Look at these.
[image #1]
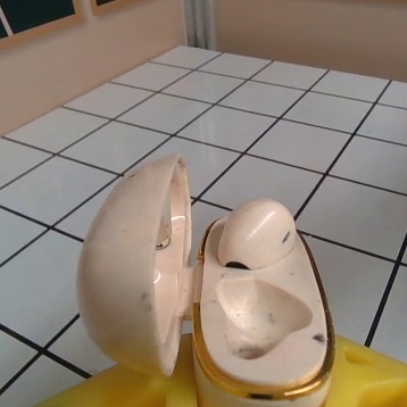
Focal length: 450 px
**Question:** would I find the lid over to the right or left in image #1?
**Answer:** left

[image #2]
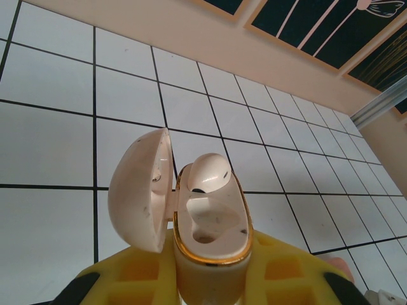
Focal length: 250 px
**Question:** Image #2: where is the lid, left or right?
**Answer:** left

